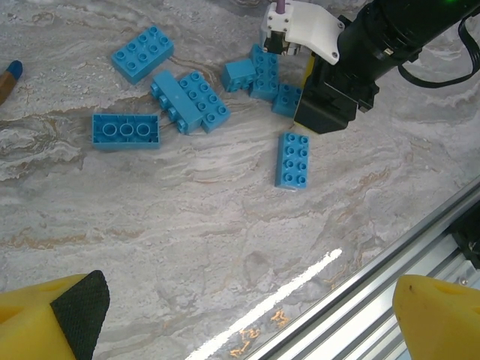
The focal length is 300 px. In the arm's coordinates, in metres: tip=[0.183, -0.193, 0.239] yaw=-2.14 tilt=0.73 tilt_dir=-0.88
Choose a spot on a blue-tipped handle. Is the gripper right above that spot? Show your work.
Blue-tipped handle: at (16, 67)
Spot straight below the gripper: (191, 264)
Error right in the image ≈ -0.182 m
Error up in the image ≈ 0.190 m
Image right, in the arm's axes = (cos(yaw), sin(yaw)) = (cos(-2.14), sin(-2.14)) = (-0.539, -0.842)
Image up, in the arm's axes = (-sin(yaw), cos(yaw)) = (0.842, -0.539)
Move = error right × image right + error up × image up = -0.182 × (-0.539, -0.842) + 0.190 × (0.842, -0.539) = (0.258, 0.051) m
Target = tip + move = (0.183, -0.193) + (0.258, 0.051) = (0.441, -0.142) m
Distance to move = √(0.258² + 0.051²) = 0.263 m
Lined up (within 0.02 m)? 0.263 ≥ 0.02, so no
